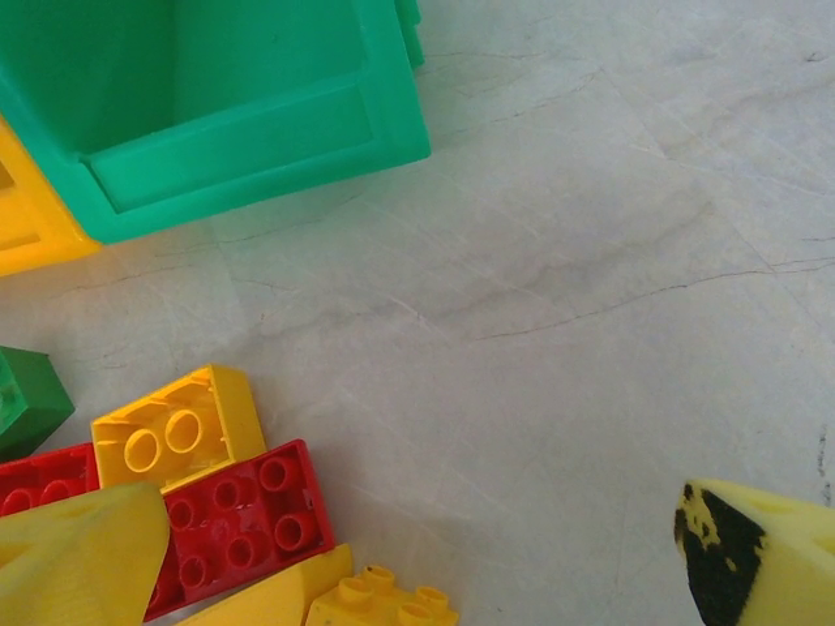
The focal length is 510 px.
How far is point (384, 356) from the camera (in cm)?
16.7
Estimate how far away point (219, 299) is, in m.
0.19
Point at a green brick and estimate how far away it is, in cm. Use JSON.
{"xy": [35, 404], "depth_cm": 18.8}
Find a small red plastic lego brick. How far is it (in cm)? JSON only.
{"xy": [251, 521], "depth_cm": 14.7}
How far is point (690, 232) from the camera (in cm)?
15.0
